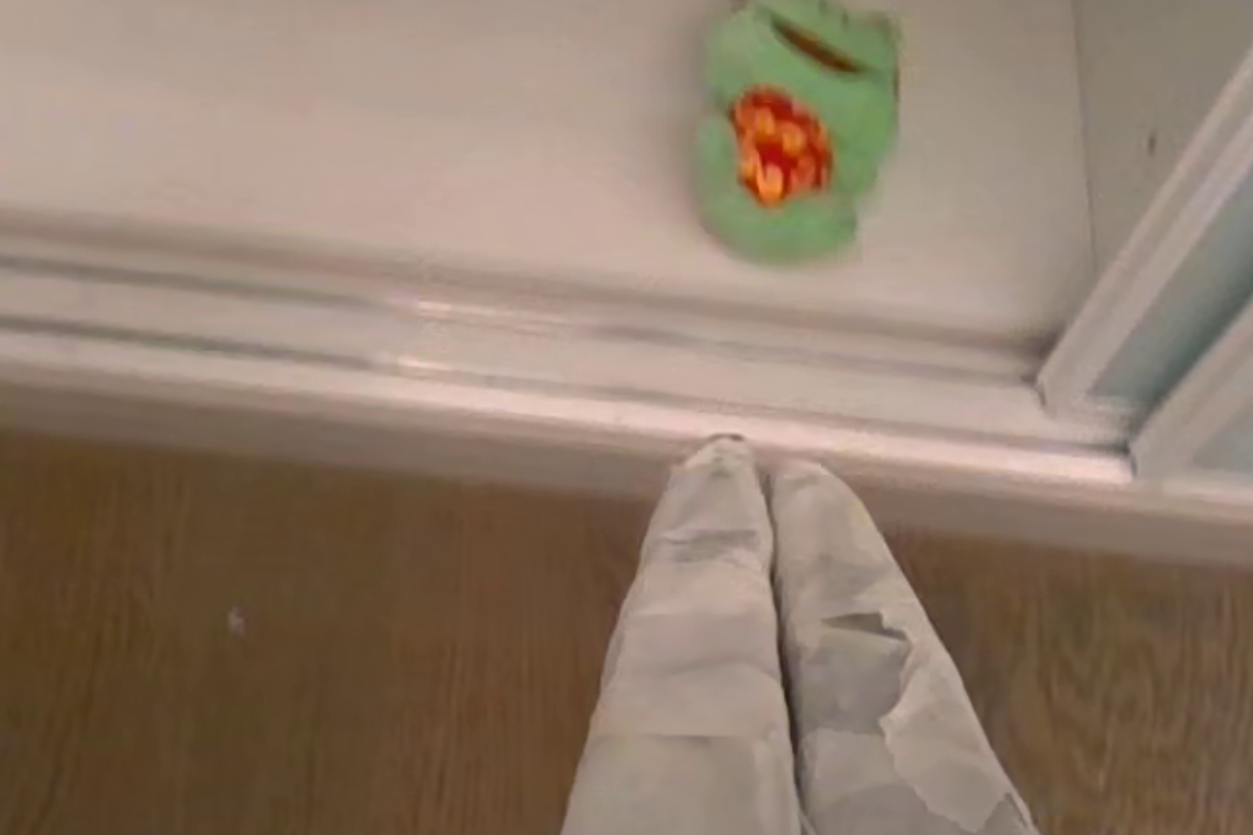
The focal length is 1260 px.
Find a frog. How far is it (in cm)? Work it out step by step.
Position in the image: (802, 55)
Edge pixels: (710, 103), (896, 126)
Span in pixels = sqrt((896 - 710)^2 + (126 - 103)^2) = 187 px
Real span: about 11.2 cm
Depth = focal length * real span / span in pixels = 1260 * 11.2 / 187 = 75.5 cm
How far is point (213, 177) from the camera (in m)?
0.75
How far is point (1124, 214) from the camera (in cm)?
71.3
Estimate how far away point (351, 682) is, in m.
0.71
